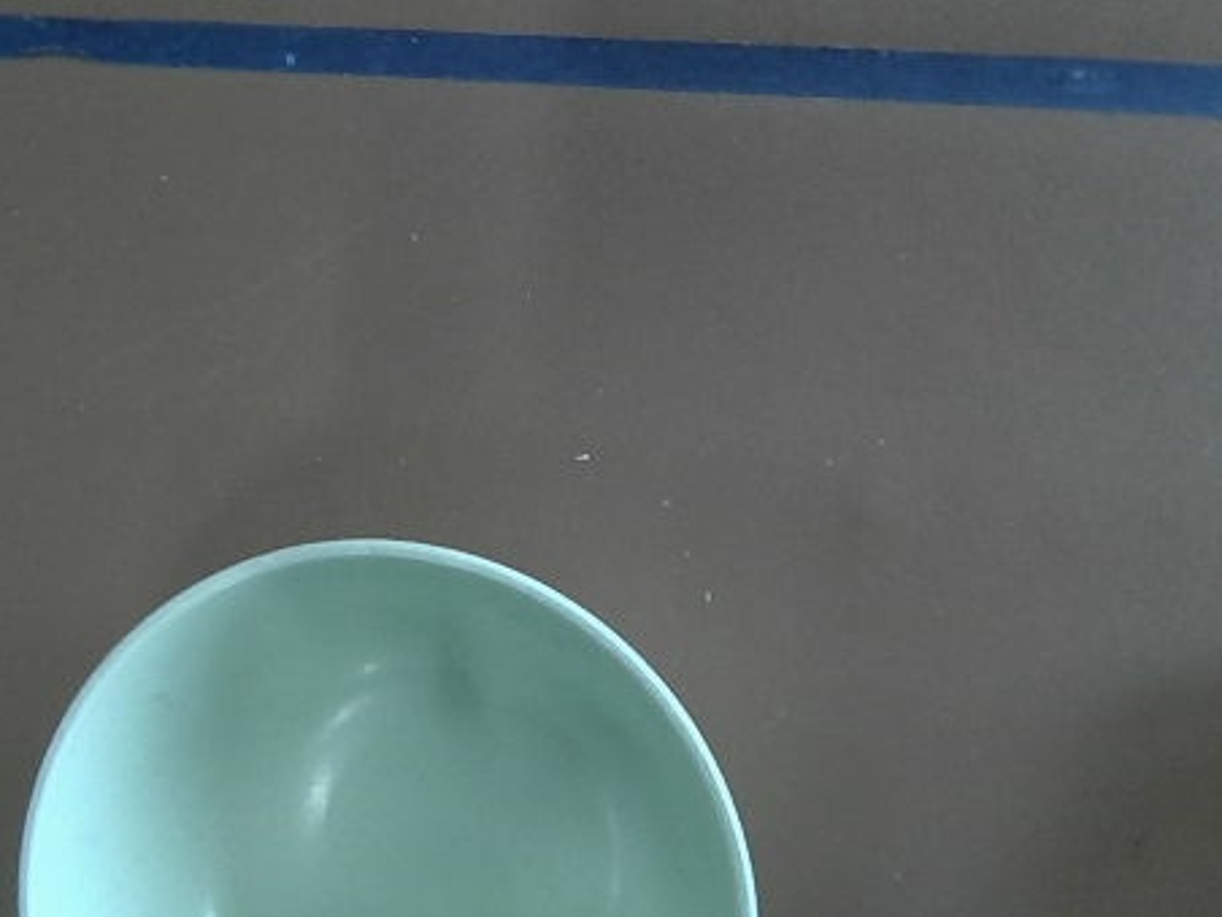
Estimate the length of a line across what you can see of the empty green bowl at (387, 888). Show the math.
Real size ≈ 13.4 cm
Opposite edges: (20, 888), (752, 888)
Size in the image = 752 − 20 = 732 px
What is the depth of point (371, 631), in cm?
25.0
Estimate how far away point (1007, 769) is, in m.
0.256
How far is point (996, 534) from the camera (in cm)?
25.4
